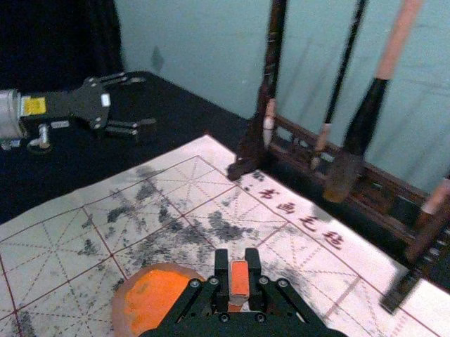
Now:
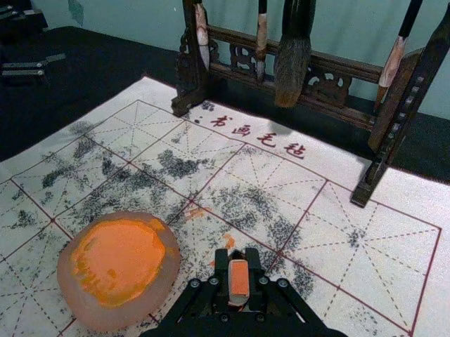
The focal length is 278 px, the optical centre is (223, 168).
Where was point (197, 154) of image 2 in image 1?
[244, 221]
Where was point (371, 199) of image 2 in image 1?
[402, 309]
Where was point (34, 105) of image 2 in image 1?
[110, 141]
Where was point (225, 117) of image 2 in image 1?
[272, 191]
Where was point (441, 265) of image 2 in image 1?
out of view
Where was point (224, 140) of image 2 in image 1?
[269, 213]
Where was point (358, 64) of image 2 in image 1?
[405, 186]
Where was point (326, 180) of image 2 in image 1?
[359, 277]
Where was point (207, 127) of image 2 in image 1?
[255, 197]
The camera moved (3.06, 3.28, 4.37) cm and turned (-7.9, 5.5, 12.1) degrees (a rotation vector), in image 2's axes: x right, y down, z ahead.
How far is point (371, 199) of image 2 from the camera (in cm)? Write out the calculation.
Match in image 1: (402, 309)
Lens distortion: small
With the camera's turn undone = (402, 309) rotated by (7.9, -5.5, -12.1) degrees = (378, 225)
Shift in y = 225 − 199 = 26 px
Pixels from centre = 225 − 168 = 57 px
Depth = (focal length × move down − pixels from centre × move ahead) ÷ shift = (278 × 3.28 − 57 × 4.37) ÷ 26 = (911.84 − 249.09) ÷ 26 = 662.75 ÷ 26 = 25.5 cm
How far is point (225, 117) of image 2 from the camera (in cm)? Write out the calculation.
Match in image 1: (272, 191)
Lens distortion: small
With the camera's turn undone = (272, 191) rotated by (7.9, -5.5, -12.1) degrees = (245, 145)
Shift in y = 145 − 117 = 28 px
Pixels from centre = 145 − 168 = -23 px
Depth = (focal length × move down − pixels from centre × move ahead) ÷ shift = (278 × 3.28 − (-23) × 4.37) ÷ 28 = (911.84 − (-100.51)) ÷ 28 = 1012.35 ÷ 28 = 36.2 cm
